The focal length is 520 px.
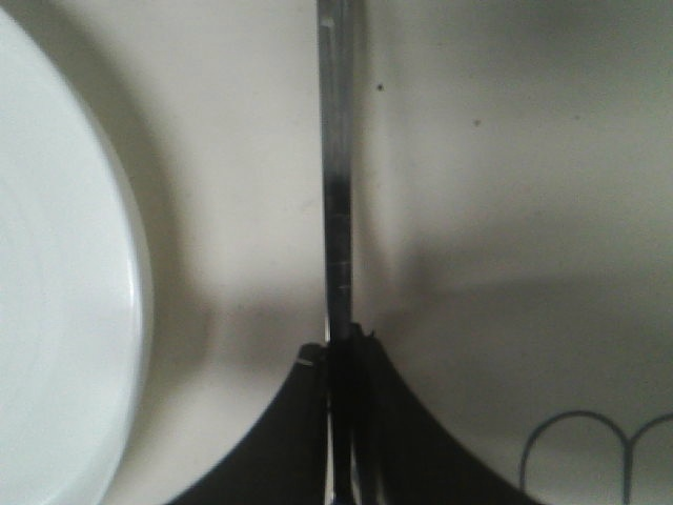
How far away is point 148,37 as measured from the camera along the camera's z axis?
0.441 feet

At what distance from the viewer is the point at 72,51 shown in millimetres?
138

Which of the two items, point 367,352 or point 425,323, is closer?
point 367,352

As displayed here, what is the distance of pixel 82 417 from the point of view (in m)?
0.145

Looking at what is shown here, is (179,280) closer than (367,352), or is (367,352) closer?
(367,352)

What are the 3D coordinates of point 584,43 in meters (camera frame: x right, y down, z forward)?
(0.056, -0.044, 0.118)

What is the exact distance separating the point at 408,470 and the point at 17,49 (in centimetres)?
12.4

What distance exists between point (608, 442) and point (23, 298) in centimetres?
15.8

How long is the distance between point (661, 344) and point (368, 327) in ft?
0.225

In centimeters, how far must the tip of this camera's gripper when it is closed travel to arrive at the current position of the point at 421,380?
2.5

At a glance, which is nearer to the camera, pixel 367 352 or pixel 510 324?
pixel 367 352

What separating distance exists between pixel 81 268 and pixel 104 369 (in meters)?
0.028

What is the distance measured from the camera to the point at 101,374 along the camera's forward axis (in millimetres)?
141

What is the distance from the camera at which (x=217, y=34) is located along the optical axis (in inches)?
5.18

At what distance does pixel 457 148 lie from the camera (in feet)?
0.410

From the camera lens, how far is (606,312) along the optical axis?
123 mm

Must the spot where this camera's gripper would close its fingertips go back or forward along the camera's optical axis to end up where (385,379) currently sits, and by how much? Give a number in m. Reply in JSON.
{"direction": "back", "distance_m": 0.023}

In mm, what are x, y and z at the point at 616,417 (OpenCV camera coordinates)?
(68, 42, 125)

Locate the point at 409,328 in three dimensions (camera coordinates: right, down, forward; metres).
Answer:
(0.019, 0.022, 0.131)

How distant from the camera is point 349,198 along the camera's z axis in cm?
12.9

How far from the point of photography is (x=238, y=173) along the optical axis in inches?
5.30

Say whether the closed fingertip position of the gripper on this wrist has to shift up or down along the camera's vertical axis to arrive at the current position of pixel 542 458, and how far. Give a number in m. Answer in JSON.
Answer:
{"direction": "down", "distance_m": 0.022}

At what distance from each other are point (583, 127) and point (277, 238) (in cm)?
7.8

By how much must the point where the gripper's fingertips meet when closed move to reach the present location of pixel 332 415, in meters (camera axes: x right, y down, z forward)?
(-0.003, 0.009, 0.006)
